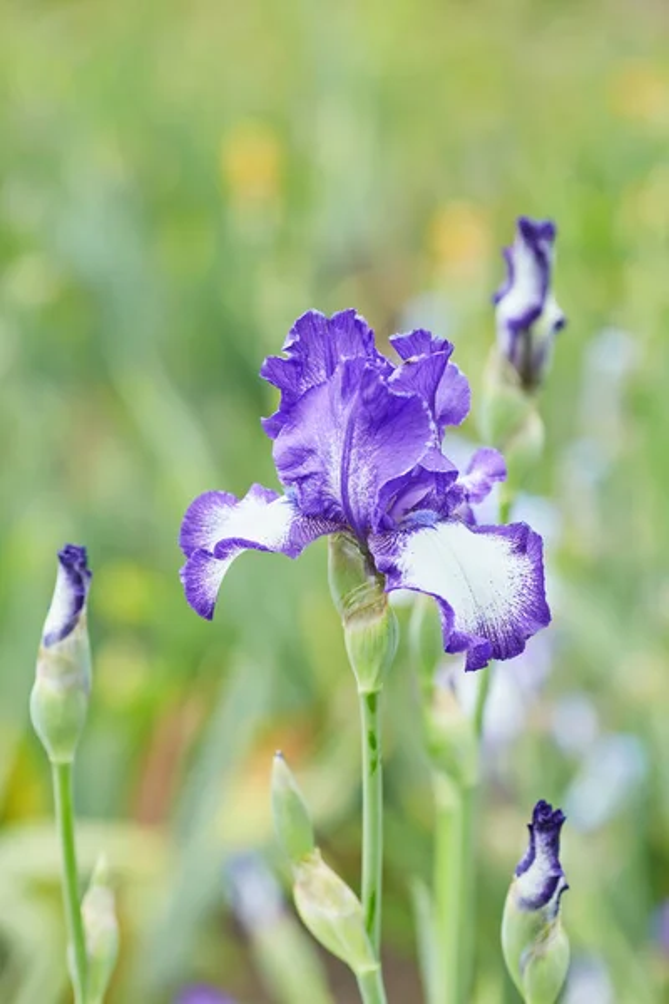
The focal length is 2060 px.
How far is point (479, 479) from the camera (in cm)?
68.2
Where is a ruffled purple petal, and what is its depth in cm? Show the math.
Pixel: (352, 445)
Edges: (306, 514), (388, 385)
Apparent size = sqrt((388 - 306)**2 + (514 - 385)**2) = 153 px
Real size ~ 4.8 cm
Distance from the camera = focal length * real size / apparent size = 2060 * 4.8 / 153 = 64.6 cm
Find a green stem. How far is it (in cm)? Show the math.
Pixel: (372, 815)
Edges: (372, 695), (378, 956)
Apparent size = sqrt((378 - 372)**2 + (956 - 695)**2) = 261 px
Real size ~ 8.3 cm
Distance from the camera = focal length * real size / apparent size = 2060 * 8.3 / 261 = 65.5 cm
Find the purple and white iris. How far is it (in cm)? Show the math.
Pixel: (378, 487)
Edges: (261, 373), (542, 624)
Apparent size = sqrt((542 - 261)**2 + (624 - 373)**2) = 377 px
Real size ~ 11.9 cm
Distance from the camera = focal length * real size / apparent size = 2060 * 11.9 / 377 = 65.0 cm
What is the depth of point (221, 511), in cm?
65.3
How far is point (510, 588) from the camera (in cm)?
60.9
